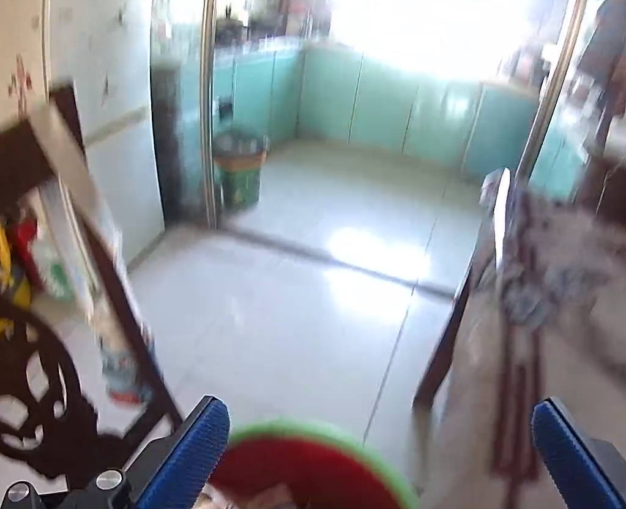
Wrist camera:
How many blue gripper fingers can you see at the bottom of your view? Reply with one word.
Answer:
Two
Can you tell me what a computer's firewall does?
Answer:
It filters network traffic to block unwanted connections.
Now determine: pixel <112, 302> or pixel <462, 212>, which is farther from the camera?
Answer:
pixel <462, 212>
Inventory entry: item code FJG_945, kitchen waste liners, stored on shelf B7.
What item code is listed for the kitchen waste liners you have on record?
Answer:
FJG_945
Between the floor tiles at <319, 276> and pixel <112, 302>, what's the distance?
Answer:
1.15 m
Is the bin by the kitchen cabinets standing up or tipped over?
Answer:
Standing upright
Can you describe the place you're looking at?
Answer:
I'm looking across a shiny pale tiled floor toward a kitchen with turquoise cabinets and a bright window. There is a dark wooden chair on the left, a cloth-covered table on the right, and a red container with a green rim just in front of me.
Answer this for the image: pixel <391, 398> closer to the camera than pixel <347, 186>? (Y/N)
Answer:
Y
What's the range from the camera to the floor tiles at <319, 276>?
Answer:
1.54 m
